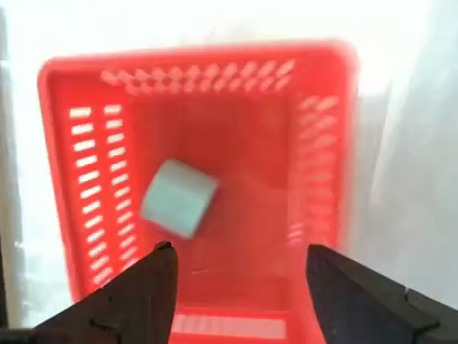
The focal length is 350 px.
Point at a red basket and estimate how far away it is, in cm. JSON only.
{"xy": [188, 66], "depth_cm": 12.5}
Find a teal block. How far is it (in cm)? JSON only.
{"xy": [179, 197], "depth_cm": 17.5}
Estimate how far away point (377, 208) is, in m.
0.180
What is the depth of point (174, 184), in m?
0.175
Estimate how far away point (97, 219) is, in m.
0.168
